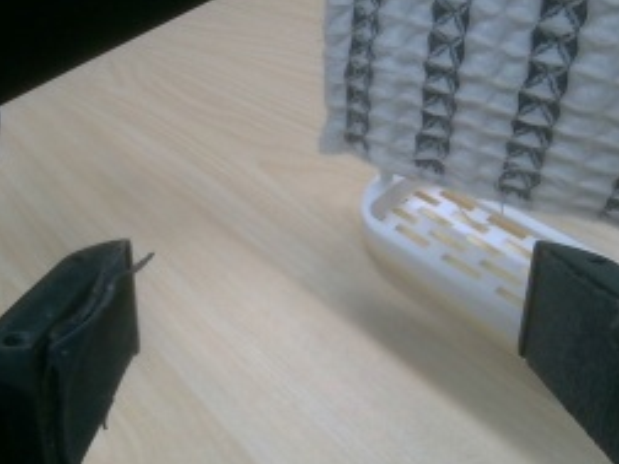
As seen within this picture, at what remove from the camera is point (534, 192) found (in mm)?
198

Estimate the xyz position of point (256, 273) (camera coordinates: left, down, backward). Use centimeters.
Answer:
(3.0, 2.3, -29.7)

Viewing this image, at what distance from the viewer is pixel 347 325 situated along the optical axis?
10.44 inches

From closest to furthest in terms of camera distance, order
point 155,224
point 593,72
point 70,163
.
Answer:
point 593,72
point 155,224
point 70,163

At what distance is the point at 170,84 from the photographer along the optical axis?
0.468 m

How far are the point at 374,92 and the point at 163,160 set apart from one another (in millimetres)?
223

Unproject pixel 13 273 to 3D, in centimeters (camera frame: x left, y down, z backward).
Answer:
(18.7, 2.6, -32.6)

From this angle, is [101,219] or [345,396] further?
[101,219]

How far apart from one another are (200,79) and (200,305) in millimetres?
252

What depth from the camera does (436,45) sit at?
184mm

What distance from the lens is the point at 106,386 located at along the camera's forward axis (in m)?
0.078

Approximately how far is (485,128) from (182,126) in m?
0.282

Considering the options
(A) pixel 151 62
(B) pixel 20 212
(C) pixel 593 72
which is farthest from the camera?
(A) pixel 151 62

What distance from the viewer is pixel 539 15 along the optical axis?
6.16 inches

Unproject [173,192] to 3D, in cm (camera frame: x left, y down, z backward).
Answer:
(9.3, -2.7, -35.9)

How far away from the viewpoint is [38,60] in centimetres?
97.2

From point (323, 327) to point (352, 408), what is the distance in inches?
1.79

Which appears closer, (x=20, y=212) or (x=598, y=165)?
(x=598, y=165)

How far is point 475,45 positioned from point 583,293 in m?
0.113

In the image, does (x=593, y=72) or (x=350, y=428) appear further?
(x=350, y=428)

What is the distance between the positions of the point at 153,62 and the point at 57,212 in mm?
209

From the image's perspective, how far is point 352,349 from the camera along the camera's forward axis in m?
0.255

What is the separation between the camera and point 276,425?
23.3 centimetres
